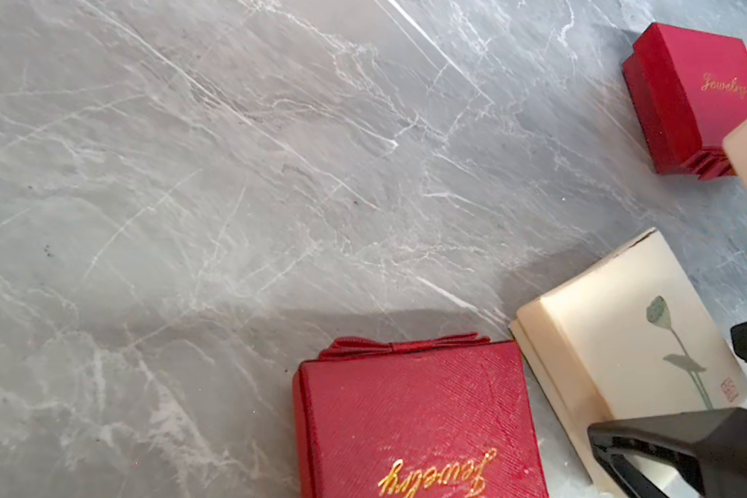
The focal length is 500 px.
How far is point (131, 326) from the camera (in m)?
0.180
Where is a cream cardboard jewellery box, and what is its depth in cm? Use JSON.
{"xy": [627, 350], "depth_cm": 22.1}
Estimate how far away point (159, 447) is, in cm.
17.2
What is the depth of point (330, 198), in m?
0.226
